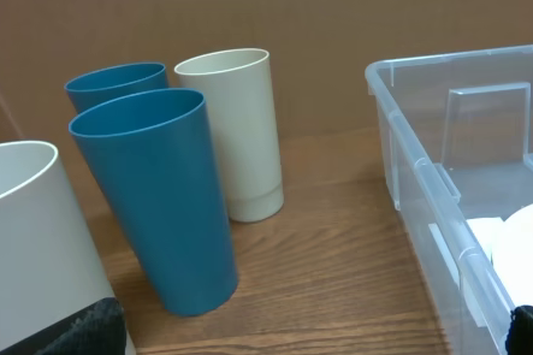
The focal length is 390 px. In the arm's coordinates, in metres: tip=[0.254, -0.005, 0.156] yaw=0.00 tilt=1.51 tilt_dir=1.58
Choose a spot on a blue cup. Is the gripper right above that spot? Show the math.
Blue cup: pixel (141, 135)
Where the gripper would land: below the image
Error right in the image ≈ -0.107 m
Error up in the image ≈ 0.146 m
Image right, in the arm's axes = (cos(yaw), sin(yaw)) = (cos(0.00), sin(0.00)) = (1.000, 0.000)
Image up, in the arm's axes = (-sin(yaw), cos(yaw)) = (0.000, 1.000)
Move = error right × image right + error up × image up = -0.107 × (1.000, 0.000) + 0.146 × (0.000, 1.000) = (-0.107, 0.146) m
Target = tip + move = (0.254, -0.005) + (-0.107, 0.146) = (0.147, 0.141) m
Distance to move = √((-0.107)² + 0.146²) = 0.181 m
Lined up (within 0.02 m)? 0.181 ≥ 0.02, so no
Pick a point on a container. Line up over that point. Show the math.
Container: pixel (507, 136)
Where the gripper would land: below the image
Error right in the image ≈ 0.209 m
Error up in the image ≈ 0.363 m
Image right, in the arm's axes = (cos(yaw), sin(yaw)) = (cos(0.00), sin(0.00)) = (1.000, 0.000)
Image up, in the arm's axes = (-sin(yaw), cos(yaw)) = (0.000, 1.000)
Move = error right × image right + error up × image up = 0.209 × (1.000, 0.000) + 0.363 × (0.000, 1.000) = (0.209, 0.363) m
Target = tip + move = (0.254, -0.005) + (0.209, 0.363) = (0.463, 0.358) m
Distance to move = √(0.209² + 0.363²) = 0.419 m
Lined up already (within 0.02 m)? 0.419 ≥ 0.02, so no
